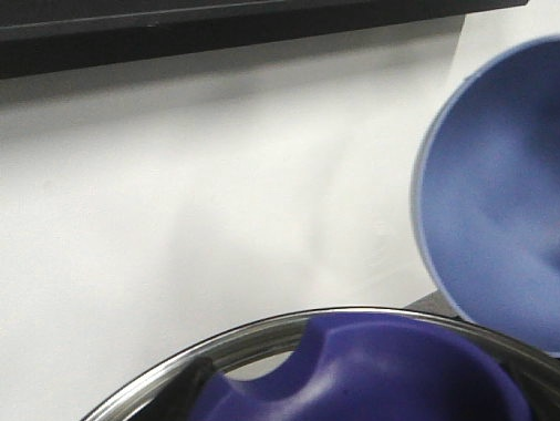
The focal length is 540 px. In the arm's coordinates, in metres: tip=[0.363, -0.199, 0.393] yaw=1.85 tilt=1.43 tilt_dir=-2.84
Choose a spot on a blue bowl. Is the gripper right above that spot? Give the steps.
Blue bowl: pixel (532, 248)
Where the gripper would land: (353, 398)
Error right in the image ≈ 0.100 m
Error up in the image ≈ 0.193 m
Image right, in the arm's axes = (cos(yaw), sin(yaw)) = (cos(1.85), sin(1.85)) = (-0.276, 0.961)
Image up, in the arm's axes = (-sin(yaw), cos(yaw)) = (-0.961, -0.276)
Move = error right × image right + error up × image up = 0.100 × (-0.276, 0.961) + 0.193 × (-0.961, -0.276) = (-0.213, 0.043) m
Target = tip + move = (0.363, -0.199) + (-0.213, 0.043) = (0.150, -0.156) m
Distance to move = √((-0.213)² + 0.043²) = 0.217 m
Lined up (within 0.02 m)? 0.217 ≥ 0.02, so no
